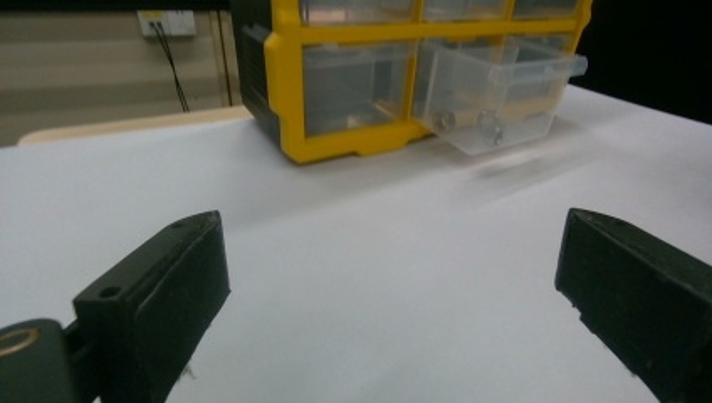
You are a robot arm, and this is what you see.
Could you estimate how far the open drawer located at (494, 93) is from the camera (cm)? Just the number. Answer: 29.6
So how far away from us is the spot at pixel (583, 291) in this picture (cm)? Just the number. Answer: 7.0
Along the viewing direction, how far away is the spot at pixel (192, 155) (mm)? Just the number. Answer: 346
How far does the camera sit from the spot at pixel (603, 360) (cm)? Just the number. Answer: 18.7
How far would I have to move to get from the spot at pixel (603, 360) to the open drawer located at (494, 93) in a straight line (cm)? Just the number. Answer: 20.3
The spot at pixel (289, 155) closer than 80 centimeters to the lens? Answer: Yes.
